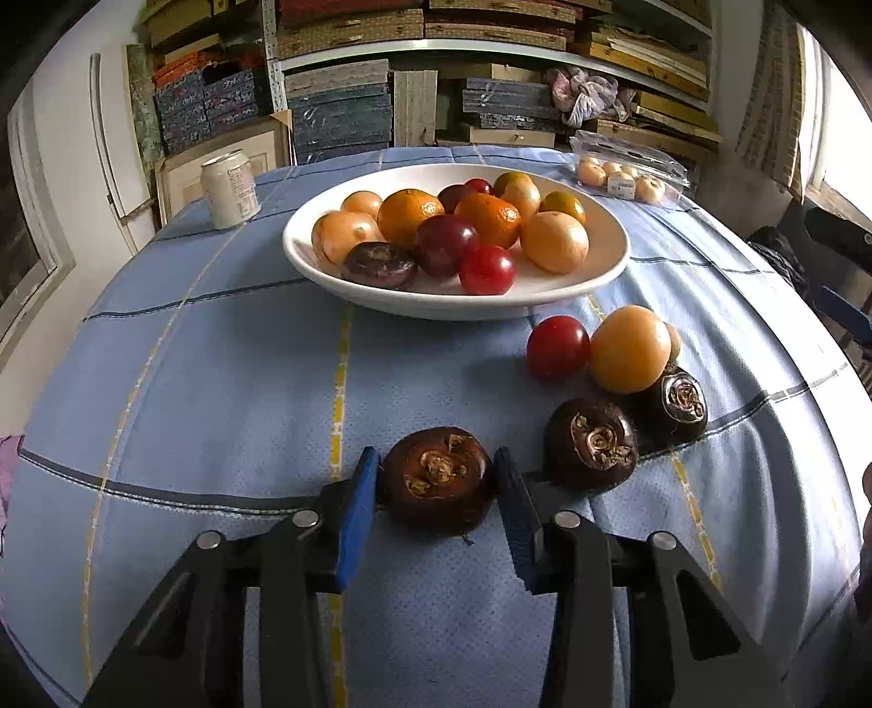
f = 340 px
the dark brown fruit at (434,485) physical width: 3.9 centimetres
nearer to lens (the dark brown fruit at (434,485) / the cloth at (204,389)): the dark brown fruit
